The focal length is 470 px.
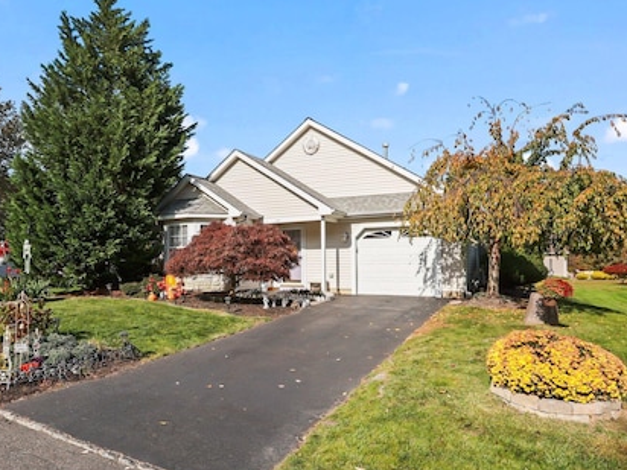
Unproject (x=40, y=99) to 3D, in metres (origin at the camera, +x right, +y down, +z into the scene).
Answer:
(-11.33, -5.65, 18.44)

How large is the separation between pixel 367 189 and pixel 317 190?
229 cm

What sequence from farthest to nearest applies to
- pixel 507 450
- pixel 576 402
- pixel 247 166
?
pixel 247 166
pixel 576 402
pixel 507 450

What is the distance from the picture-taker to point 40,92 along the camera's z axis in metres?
18.6

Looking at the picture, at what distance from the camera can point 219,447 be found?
5031mm

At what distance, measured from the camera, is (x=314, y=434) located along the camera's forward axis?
216 inches

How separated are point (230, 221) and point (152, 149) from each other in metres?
4.38

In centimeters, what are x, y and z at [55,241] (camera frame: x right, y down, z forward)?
(-984, 22, 1688)

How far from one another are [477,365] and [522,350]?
1.75 metres

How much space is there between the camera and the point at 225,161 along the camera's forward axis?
2054 cm

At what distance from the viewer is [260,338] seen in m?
10.8

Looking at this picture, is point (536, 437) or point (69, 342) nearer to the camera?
point (536, 437)

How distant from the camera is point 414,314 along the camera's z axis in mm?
14163

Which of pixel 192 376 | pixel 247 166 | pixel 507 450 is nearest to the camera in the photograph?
pixel 507 450

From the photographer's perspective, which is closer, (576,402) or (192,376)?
(576,402)

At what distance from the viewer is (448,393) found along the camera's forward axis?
6.68m

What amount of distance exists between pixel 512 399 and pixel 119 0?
20513 millimetres

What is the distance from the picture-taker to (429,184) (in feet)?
52.0

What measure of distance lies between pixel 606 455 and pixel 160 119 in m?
19.0

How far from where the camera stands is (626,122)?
14.7m

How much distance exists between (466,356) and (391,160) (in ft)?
41.8

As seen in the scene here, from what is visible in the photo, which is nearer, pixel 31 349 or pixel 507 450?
pixel 507 450

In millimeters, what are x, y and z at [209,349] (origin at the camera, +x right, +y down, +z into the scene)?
(-2203, 2401, 9659)
